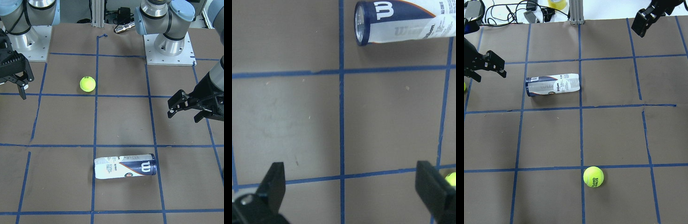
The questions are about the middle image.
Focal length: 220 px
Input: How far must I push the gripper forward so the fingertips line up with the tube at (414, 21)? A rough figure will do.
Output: 0.25 m
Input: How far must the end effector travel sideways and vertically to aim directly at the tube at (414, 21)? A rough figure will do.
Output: right by 0.12 m / up by 0.14 m
